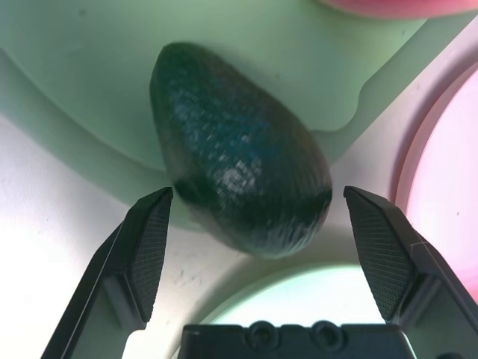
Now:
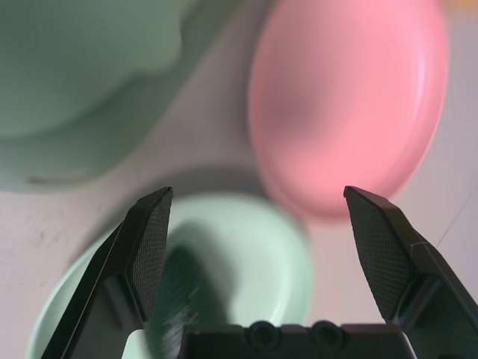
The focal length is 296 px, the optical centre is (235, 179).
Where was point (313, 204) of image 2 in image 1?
hidden
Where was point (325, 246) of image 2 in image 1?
hidden
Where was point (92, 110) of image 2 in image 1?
hidden
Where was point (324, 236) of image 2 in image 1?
hidden
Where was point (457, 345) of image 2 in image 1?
on the gripper
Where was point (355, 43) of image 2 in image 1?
out of view
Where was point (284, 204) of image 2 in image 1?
hidden
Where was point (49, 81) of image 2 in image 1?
hidden
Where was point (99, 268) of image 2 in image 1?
on the gripper
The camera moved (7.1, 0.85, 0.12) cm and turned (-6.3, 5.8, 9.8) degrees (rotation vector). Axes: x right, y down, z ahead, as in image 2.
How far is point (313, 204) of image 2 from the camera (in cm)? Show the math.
Same point in image 1: hidden, so can't triangulate
Depth by eye: about 23.3 cm
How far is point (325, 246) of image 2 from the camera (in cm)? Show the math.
Same point in image 1: hidden, so can't triangulate
Depth by eye: about 25.5 cm
